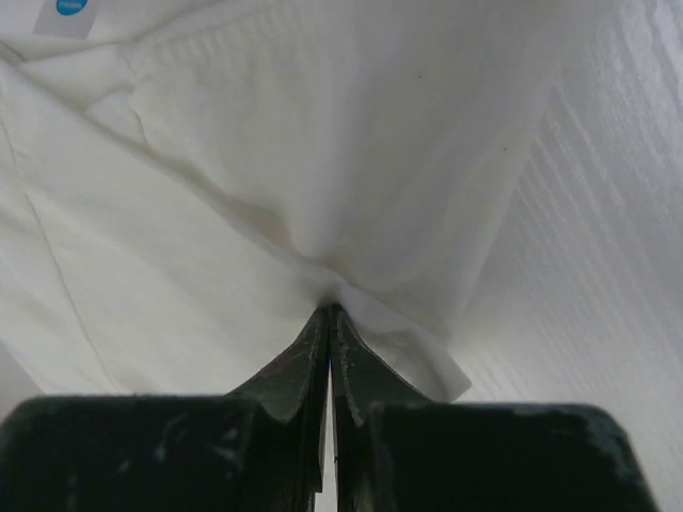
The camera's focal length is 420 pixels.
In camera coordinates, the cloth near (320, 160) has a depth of 122 mm.
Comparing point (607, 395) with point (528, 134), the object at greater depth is point (607, 395).
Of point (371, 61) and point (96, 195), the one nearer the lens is point (371, 61).
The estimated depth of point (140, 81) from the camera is 132 mm.
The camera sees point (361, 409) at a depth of 66 mm.
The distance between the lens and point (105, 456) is 31 mm.
